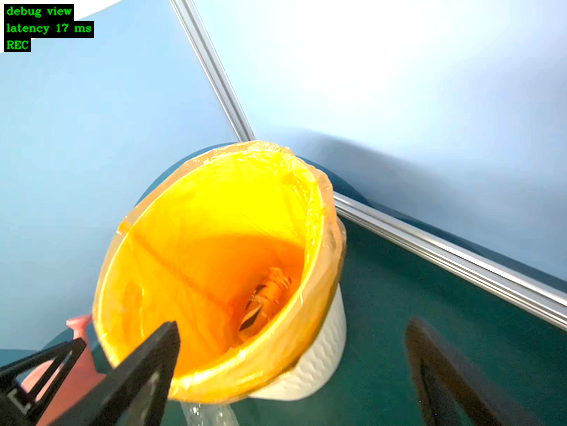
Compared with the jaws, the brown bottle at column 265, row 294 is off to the left.
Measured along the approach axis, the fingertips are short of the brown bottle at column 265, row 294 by 237 mm.
